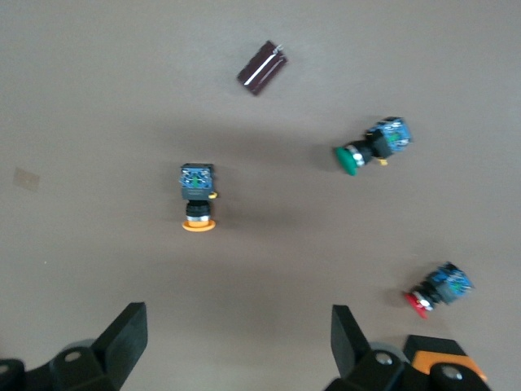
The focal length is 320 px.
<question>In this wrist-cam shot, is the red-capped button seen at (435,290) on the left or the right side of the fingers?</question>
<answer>right</answer>
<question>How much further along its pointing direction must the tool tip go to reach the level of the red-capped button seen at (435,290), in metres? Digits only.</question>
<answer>0.24</answer>
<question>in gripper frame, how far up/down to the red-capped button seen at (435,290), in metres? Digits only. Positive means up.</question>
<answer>-0.09</answer>
